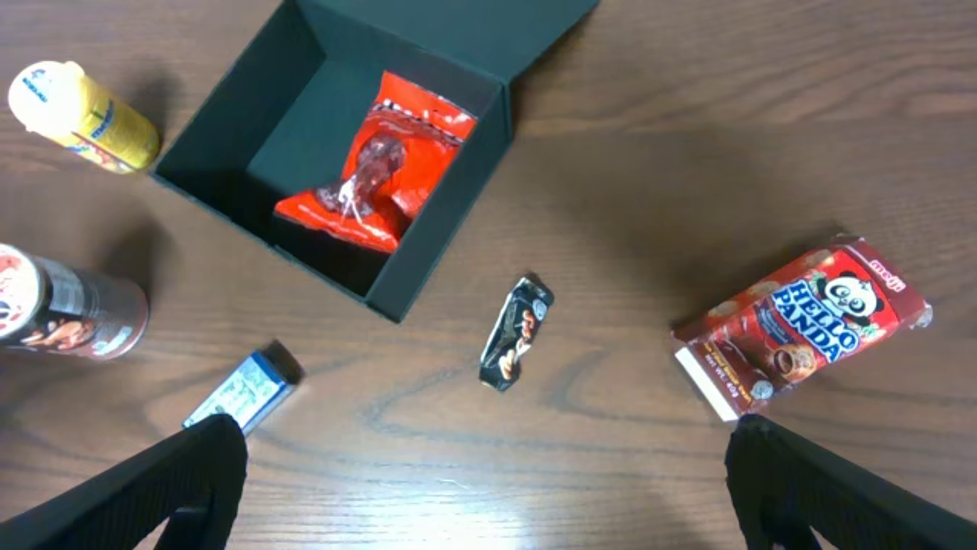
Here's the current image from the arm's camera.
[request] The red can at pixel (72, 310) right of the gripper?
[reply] no
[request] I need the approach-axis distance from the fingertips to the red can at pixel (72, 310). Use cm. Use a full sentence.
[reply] Depth-wise, along the approach, the red can at pixel (72, 310) lies in front of the fingers by 22.1cm.
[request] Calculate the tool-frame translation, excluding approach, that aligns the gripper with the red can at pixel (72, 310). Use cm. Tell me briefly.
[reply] The gripper should go 28.4cm to the left and 9.2cm down.
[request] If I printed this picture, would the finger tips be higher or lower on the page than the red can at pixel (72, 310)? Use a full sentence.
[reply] The finger tips are lower in the picture.
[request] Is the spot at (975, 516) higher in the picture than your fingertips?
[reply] No.
